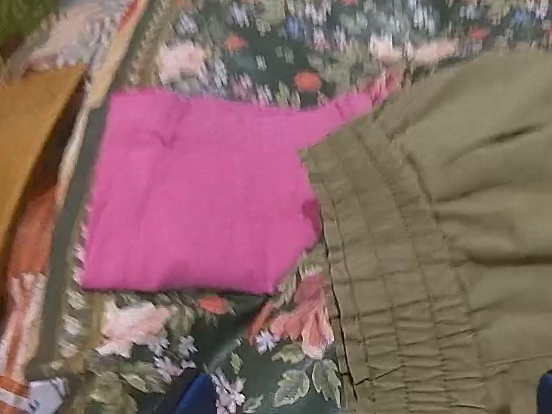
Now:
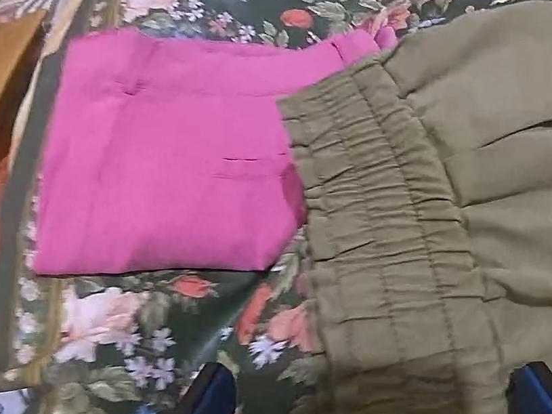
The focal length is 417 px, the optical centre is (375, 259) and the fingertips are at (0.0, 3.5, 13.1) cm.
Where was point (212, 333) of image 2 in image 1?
[227, 343]
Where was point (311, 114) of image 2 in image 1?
[323, 156]
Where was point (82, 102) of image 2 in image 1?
[124, 150]
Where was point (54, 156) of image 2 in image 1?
[100, 194]
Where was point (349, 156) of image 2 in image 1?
[352, 185]
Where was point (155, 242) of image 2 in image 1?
[186, 266]
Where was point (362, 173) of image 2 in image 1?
[361, 195]
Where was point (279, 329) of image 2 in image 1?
[277, 327]
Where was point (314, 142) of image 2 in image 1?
[327, 177]
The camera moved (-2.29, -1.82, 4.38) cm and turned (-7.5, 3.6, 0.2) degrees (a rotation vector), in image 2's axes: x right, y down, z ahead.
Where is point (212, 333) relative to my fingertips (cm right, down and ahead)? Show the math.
In image 1: (227, 343)
Lens distortion: large, but it has little effect on this depth
With the camera's turn undone = (227, 343) rotated by (7.5, -3.6, -0.2) degrees = (200, 289)
Disparity in y = 289 - 333 = -44 px
Pixels from centre = 289 - 259 = 30 px
Depth = (focal length * move down - pixels from centre * move ahead) / disparity = (417 * (-1.82) - 30 * 4.38) / (-44) = (-758.94 - 131.4) / (-44) = -890.34 / (-44) = 20.2 cm
Right of the camera ~ -8.4 cm
Down from the camera ~ 3.8 cm
Offset = (right, down, depth) - fingertips = (-8.4, 3.8, 20.2) - (0.0, 3.5, 13.1) = (-8.4, 0.3, 7.1) cm
Is that point where the fingertips would close? no
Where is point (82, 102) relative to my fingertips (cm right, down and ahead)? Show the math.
In image 1: (124, 150)
Lens distortion: too large to triangulate
Estimated depth ~ 20.6 cm
Right of the camera ~ -18.9 cm
Down from the camera ~ -10.1 cm
Offset = (right, down, depth) - fingertips = (-18.9, -10.1, 20.6) - (0.0, 3.5, 13.1) = (-18.9, -13.6, 7.5) cm
Is that point where the fingertips would close? no
